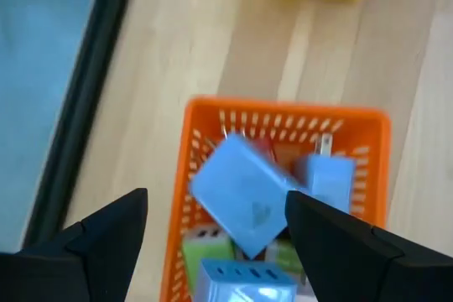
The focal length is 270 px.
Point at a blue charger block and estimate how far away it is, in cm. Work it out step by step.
Location: (236, 281)
Endpoints: (197, 280), (293, 280)
Apparent size = 293 - 197 = 96 px
Actual size ~ 4.7 cm
Depth = focal length * actual size / apparent size = 270 * 4.7 / 96 = 13.2 cm
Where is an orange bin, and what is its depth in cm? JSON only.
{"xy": [291, 124], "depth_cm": 17.1}
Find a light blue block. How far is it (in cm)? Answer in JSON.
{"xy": [323, 172], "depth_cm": 15.5}
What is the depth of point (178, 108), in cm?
22.5
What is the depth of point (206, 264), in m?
0.141
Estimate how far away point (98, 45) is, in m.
0.226
